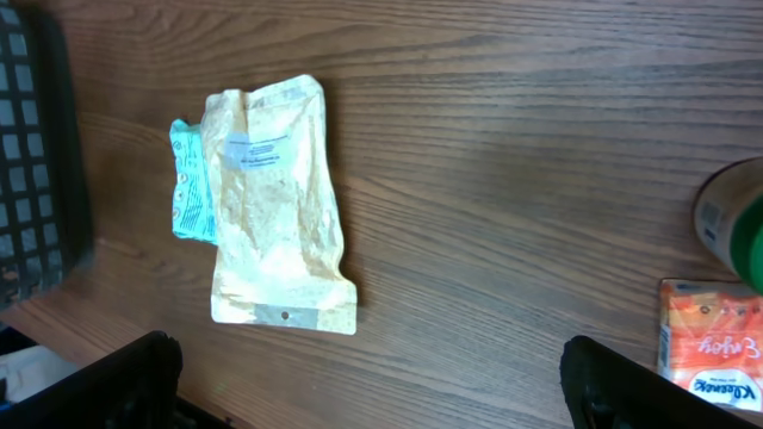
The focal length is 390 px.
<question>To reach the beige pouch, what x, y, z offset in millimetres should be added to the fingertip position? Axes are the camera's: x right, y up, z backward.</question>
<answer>(-87, 42, -241)</answer>
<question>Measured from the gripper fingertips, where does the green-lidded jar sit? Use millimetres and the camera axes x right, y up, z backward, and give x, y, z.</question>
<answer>(177, 31, -96)</answer>
